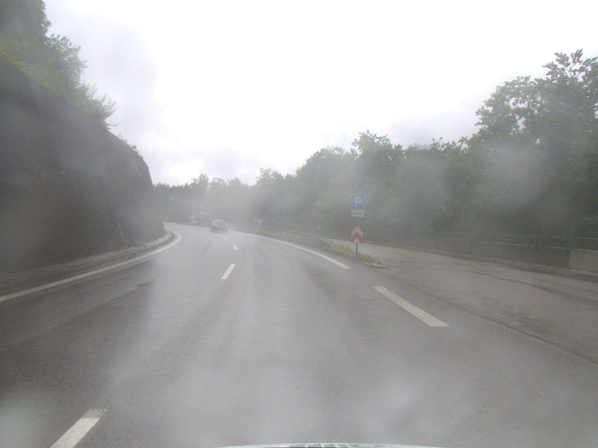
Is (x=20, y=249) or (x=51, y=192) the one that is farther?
(x=51, y=192)

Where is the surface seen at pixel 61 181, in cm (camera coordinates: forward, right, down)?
(2157, -846, -145)

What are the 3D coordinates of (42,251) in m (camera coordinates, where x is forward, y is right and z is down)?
(18.40, -7.77, 0.81)

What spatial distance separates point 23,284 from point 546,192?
29399 millimetres

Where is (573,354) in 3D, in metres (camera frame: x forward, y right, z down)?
(7.00, 3.20, 1.45)

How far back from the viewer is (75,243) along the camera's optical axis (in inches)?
833

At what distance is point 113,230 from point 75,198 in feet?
16.8

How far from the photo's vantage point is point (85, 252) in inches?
878

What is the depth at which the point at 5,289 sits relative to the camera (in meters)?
13.5

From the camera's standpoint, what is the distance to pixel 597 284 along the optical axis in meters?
17.5

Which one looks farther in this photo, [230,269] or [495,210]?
[495,210]

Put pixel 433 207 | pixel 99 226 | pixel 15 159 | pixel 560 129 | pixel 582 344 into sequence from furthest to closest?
pixel 433 207
pixel 560 129
pixel 99 226
pixel 15 159
pixel 582 344

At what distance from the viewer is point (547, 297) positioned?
1312 centimetres

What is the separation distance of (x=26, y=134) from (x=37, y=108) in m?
2.20

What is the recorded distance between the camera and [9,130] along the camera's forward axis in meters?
17.9

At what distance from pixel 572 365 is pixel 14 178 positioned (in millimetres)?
16035

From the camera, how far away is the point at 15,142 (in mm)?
18108

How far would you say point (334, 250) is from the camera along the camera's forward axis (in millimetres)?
26869

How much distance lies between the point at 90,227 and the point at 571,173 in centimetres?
2343

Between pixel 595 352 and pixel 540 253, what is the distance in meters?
19.3

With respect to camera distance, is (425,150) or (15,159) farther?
(425,150)

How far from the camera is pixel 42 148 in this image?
67.1 ft

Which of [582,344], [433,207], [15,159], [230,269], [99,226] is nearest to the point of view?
[582,344]
